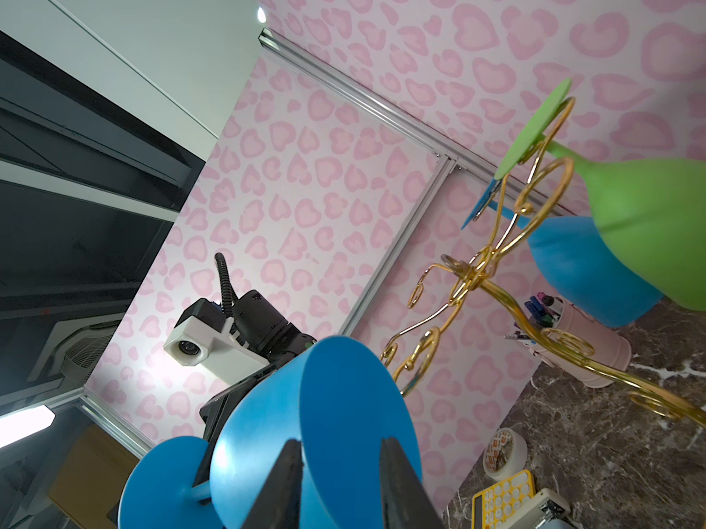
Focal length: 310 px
Sideways move to line up with the disc at 165,525, please. Use centimetres. Count right as positive.
Answer:
-11.0
What is the projected distance from the fingertips to the disc at 165,525 along the approach direction (centimetres)?
Answer:
4.8
